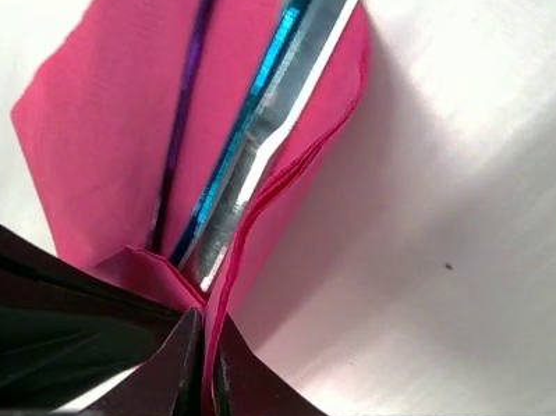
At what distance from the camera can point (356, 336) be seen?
16.3 cm

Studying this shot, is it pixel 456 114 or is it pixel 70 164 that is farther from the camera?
pixel 70 164

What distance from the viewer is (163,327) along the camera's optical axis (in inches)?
7.76

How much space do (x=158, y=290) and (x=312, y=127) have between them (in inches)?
3.70

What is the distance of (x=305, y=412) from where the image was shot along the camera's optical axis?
79mm

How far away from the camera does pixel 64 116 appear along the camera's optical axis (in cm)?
25.2

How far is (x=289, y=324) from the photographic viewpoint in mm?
180

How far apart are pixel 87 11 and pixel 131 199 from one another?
0.082 meters

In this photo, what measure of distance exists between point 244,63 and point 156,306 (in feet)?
0.306

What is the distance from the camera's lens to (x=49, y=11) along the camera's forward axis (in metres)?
0.251

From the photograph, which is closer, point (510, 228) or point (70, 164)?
point (510, 228)

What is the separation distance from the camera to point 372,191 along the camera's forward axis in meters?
0.154

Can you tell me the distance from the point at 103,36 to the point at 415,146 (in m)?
0.144

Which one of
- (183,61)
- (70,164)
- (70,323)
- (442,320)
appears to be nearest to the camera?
(442,320)

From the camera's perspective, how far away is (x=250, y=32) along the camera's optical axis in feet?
0.568

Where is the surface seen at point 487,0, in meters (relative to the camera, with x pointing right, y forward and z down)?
(0.045, 0.130, -0.045)

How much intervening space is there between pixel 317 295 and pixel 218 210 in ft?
0.154

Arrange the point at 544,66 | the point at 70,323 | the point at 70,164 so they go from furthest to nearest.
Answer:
the point at 70,164
the point at 70,323
the point at 544,66

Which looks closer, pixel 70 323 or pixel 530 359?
pixel 530 359

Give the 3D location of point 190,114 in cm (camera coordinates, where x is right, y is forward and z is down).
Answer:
(-3.2, 19.6, -3.3)

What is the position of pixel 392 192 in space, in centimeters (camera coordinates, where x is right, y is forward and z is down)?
(3.0, 15.0, -0.4)

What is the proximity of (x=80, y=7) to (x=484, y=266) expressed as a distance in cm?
19.5

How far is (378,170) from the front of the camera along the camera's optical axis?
152 millimetres
